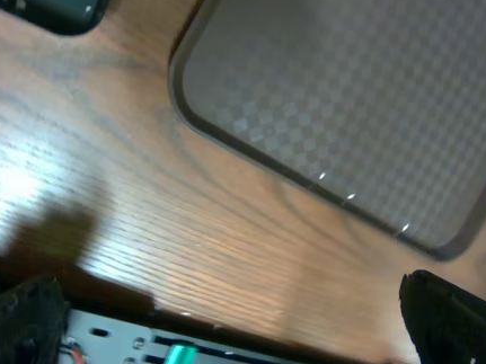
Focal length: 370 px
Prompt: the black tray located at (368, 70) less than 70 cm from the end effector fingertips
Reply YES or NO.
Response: YES

